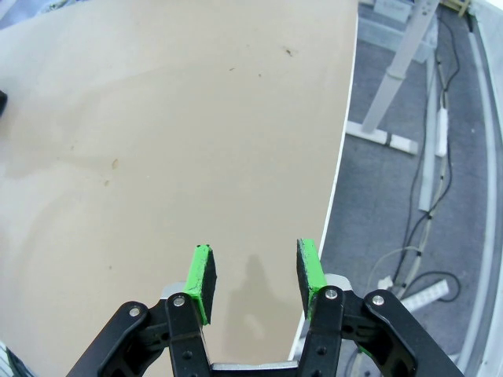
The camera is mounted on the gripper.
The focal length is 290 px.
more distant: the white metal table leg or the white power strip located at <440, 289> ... white power strip
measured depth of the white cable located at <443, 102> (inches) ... 47
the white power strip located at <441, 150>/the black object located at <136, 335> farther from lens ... white power strip
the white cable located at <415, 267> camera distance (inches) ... 39
